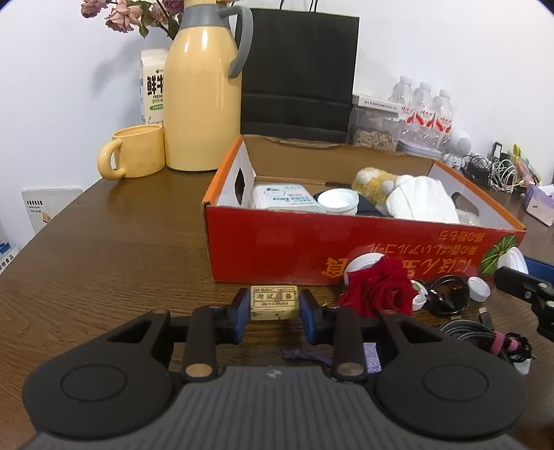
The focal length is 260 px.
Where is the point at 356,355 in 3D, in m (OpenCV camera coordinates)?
(0.024, 0.036, 0.066)

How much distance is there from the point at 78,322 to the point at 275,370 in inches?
7.30

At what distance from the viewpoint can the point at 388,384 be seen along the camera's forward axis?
51mm

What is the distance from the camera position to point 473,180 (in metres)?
0.582

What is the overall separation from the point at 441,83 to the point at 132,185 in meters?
0.791

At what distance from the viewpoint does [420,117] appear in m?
0.542

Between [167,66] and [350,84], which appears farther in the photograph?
[350,84]

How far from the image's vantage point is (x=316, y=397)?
5.0 cm

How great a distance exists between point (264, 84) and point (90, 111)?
0.560 m

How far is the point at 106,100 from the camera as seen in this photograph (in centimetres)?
56.7

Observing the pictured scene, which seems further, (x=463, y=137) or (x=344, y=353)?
(x=463, y=137)

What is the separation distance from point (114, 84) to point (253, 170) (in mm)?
561

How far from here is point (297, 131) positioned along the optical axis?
0.522 m

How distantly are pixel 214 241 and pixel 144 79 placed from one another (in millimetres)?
425

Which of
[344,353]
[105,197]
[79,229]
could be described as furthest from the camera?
[105,197]

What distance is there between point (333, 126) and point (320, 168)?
0.607 feet

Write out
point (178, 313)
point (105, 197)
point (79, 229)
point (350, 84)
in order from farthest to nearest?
point (350, 84), point (105, 197), point (79, 229), point (178, 313)

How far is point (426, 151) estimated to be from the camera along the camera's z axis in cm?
50.9

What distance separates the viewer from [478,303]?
193 millimetres

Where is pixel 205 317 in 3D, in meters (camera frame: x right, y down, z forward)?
(-0.026, 0.032, 0.089)

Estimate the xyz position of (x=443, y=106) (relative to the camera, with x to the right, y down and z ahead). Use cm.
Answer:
(45.6, -33.8, 53.2)

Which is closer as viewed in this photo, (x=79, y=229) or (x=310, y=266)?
(x=310, y=266)

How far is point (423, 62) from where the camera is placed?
1.643 feet
